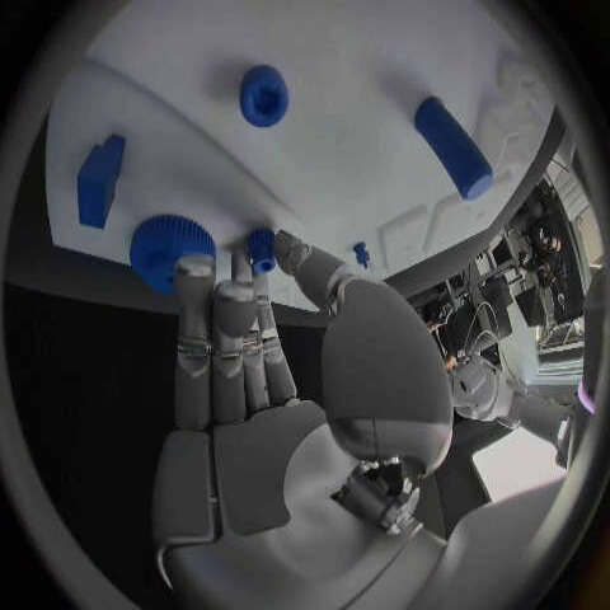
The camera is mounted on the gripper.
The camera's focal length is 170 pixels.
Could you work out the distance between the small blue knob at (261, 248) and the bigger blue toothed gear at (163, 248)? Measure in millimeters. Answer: approximately 64 mm
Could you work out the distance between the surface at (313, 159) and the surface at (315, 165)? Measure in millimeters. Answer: approximately 4 mm
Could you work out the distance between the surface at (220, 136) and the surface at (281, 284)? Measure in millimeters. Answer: approximately 158 mm
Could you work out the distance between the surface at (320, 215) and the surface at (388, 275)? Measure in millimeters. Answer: approximately 223 mm
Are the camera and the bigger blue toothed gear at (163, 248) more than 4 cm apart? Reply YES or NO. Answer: YES
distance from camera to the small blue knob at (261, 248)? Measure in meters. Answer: approximately 0.112 m
